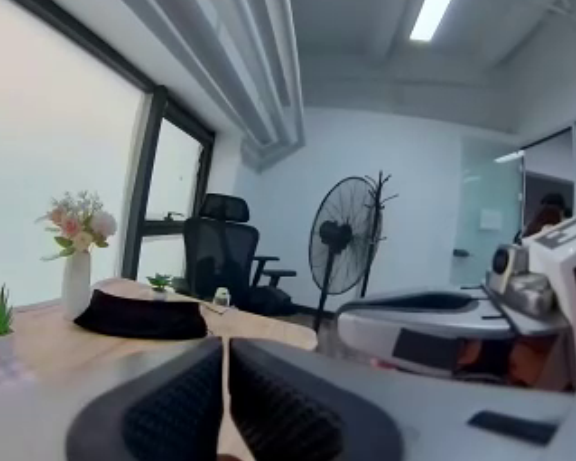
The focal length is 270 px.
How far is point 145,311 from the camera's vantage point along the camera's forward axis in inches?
27.89

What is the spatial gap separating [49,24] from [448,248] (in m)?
3.827

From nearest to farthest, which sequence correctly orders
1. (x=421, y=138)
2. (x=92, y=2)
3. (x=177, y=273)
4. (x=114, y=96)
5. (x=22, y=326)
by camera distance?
1. (x=22, y=326)
2. (x=92, y=2)
3. (x=114, y=96)
4. (x=177, y=273)
5. (x=421, y=138)

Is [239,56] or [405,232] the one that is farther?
[405,232]

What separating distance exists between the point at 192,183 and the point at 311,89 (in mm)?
2034

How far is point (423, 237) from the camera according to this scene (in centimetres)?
308.7

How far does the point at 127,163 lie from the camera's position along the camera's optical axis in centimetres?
137.1

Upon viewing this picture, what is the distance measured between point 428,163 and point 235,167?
225.7 centimetres

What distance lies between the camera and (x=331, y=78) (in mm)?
3185

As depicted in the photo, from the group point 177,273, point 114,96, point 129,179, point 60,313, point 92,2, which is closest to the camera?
point 60,313

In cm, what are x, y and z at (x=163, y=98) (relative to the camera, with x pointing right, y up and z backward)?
(-74.6, 82.0, -143.9)

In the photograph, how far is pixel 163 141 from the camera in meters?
1.645

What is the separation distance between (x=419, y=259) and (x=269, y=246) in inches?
67.56

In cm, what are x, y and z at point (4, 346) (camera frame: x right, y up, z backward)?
(-49.8, -23.4, -31.5)

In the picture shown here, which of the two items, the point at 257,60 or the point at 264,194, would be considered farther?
the point at 264,194

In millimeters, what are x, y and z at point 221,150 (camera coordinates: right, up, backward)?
(-591, 722, -2341)

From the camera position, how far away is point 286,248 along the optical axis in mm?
3180

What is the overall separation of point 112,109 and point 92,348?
4.061 feet

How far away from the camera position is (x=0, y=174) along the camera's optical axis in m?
0.628

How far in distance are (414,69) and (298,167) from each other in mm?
1980

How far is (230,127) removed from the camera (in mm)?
2182

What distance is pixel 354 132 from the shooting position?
3.152m

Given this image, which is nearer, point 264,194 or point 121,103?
point 121,103
